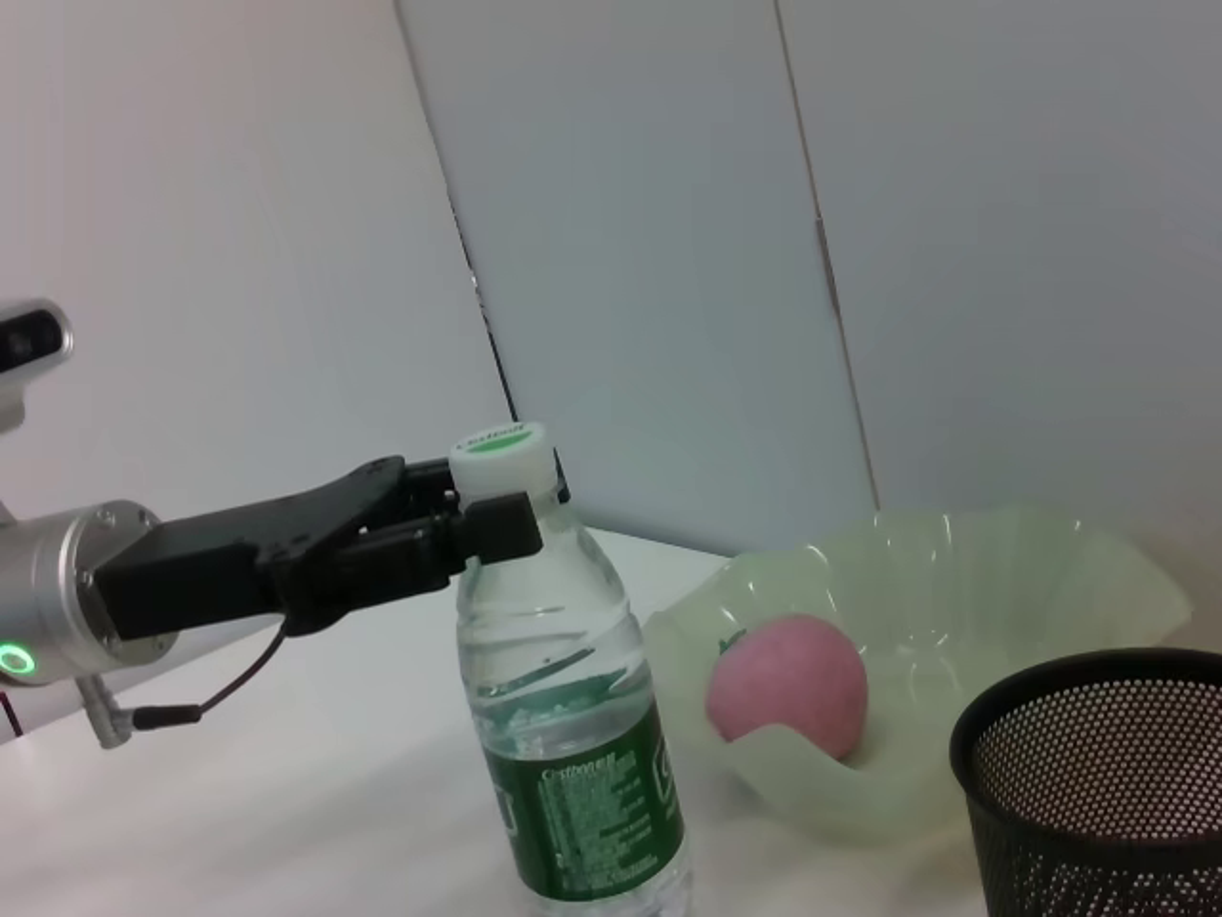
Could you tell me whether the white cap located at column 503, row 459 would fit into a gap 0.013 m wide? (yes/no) No.
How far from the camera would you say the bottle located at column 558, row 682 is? 0.362 m.
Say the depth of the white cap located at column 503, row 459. 0.354 m.
